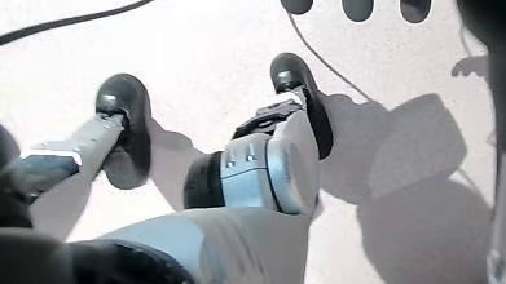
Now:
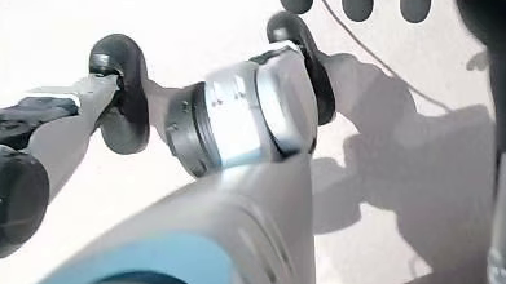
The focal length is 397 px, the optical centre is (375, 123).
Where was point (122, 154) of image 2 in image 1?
[125, 189]
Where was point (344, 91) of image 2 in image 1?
[342, 125]
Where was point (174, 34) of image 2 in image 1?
[178, 73]
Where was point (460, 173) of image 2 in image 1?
[452, 204]
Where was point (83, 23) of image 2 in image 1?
[88, 63]
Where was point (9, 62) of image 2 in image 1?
[12, 100]
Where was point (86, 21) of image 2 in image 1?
[91, 61]
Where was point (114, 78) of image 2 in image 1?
[119, 118]
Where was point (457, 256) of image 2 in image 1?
[449, 283]
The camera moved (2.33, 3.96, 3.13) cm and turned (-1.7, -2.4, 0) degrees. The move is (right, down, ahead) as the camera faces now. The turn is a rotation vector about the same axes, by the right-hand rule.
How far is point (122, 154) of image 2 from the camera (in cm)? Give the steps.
In image 1: (125, 189)
Lens distortion: too large to triangulate
Depth by eye ≈ 66.5 cm
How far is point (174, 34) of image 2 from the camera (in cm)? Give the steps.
In image 1: (178, 73)
Lens distortion: small
Corrected for the turn = (178, 73) rotated by (1.7, 2.4, 0) degrees = (198, 62)
Disparity in y = 62 - 34 = 28 px
Pixels from centre = 62 - 123 = -61 px
Depth = (focal length · move down - pixels from centre · move ahead) / disparity = (397 · 3.96 - (-61) · 3.13) / 28 = (1572.12 - (-190.93)) / 28 = 1763.05 / 28 = 63.0 cm
